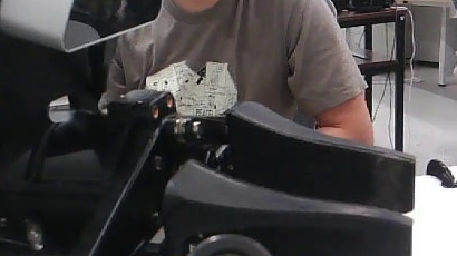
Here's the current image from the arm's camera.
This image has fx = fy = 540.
Input: What does the sleeve at x=326, y=79 measure across (centimeters)?
Output: Maybe 8.0 cm.
Input: Tell me how far into the scene the sleeve at x=326, y=79 sits, measured from the camera. Measure in centimeters.
Output: Close to 72.7 cm.
Input: real length of the sleeve at x=326, y=79 (centimeters)?
Output: 14.1 cm.
